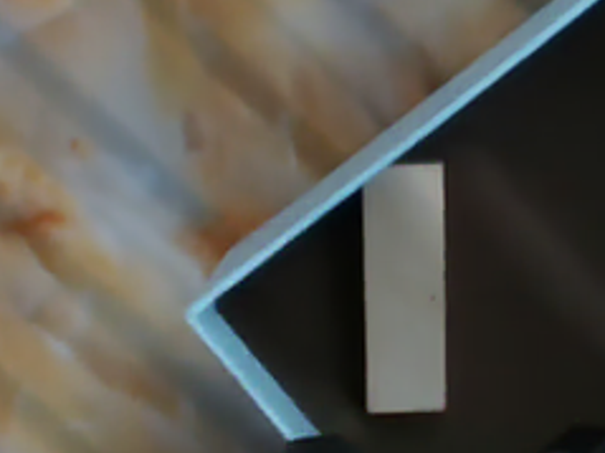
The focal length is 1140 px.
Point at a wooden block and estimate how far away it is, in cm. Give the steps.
Pixel: (401, 203)
Edges: (403, 165), (403, 411)
Span in the image = 411 - 165 = 246 px
Physical span ≈ 7.4 cm
Distance from the camera = focal length × physical span / span in the image = 1140 × 7.4 / 246 = 34.3 cm
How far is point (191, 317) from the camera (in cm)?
27.9
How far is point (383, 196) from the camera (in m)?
0.334
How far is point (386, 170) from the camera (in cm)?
33.3
